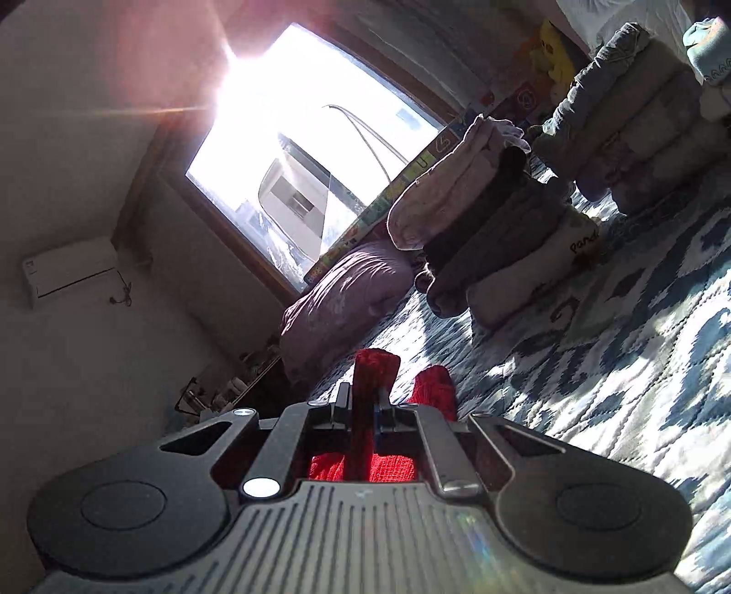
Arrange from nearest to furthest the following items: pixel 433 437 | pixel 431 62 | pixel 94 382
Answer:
pixel 433 437
pixel 431 62
pixel 94 382

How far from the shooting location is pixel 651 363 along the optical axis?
0.514 feet

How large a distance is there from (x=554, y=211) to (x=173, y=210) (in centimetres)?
252.7

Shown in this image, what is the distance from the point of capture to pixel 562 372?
24.0 cm

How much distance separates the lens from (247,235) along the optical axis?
6.944 feet

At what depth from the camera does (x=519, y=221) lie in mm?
379

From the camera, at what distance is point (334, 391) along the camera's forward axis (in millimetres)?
1008

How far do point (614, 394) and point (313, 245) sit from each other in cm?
194.3

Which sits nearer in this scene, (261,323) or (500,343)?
(500,343)

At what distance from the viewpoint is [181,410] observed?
178.2cm

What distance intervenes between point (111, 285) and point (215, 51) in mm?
1816

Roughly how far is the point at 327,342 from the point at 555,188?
119.4cm

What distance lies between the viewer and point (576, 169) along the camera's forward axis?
0.327m

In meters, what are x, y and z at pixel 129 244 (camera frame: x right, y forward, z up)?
(-1.966, 2.365, 0.549)

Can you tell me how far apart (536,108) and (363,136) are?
37.09 inches

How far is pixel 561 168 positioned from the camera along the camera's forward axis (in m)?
0.337

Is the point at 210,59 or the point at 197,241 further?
the point at 197,241

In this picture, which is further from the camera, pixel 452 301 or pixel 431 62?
pixel 431 62

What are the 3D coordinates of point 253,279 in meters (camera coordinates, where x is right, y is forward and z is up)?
(-0.712, 2.185, 0.194)

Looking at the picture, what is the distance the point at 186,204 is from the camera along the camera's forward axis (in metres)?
2.134

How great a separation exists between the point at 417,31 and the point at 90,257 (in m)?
2.632

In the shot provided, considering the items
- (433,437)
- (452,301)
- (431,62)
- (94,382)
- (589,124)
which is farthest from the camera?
(94,382)

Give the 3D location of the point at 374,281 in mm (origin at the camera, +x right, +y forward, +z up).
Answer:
(56, 1380, 113)
